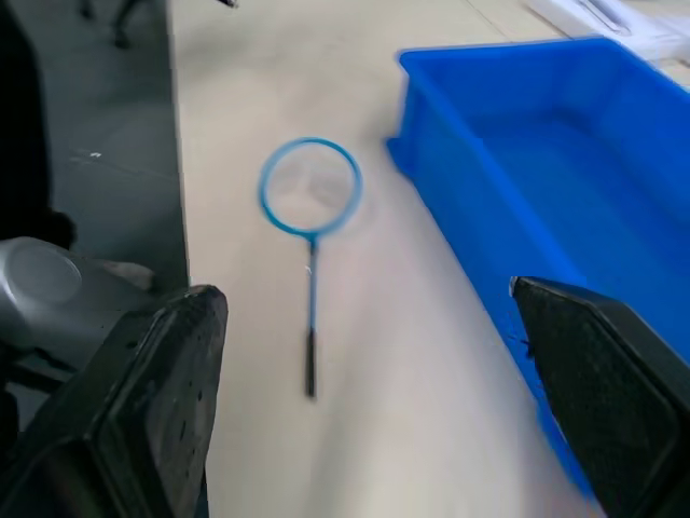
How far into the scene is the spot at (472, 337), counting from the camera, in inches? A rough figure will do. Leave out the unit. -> 10
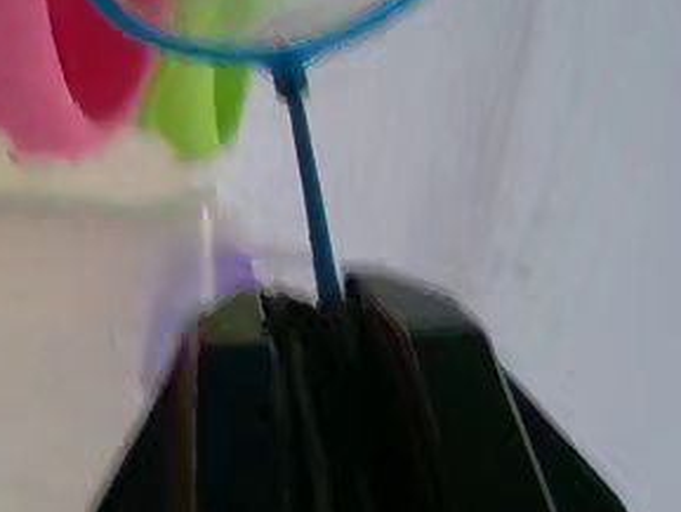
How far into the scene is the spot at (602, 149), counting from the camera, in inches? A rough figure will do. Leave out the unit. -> 25
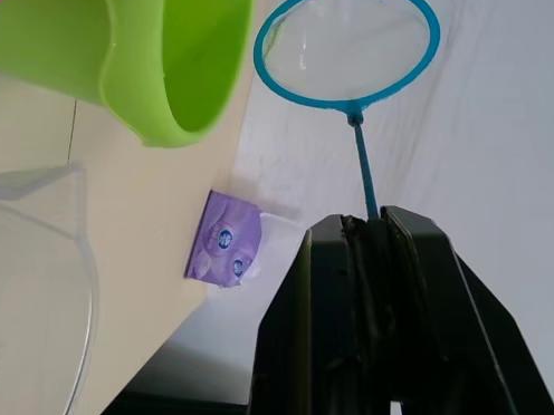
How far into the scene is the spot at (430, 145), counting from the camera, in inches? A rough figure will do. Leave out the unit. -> 26
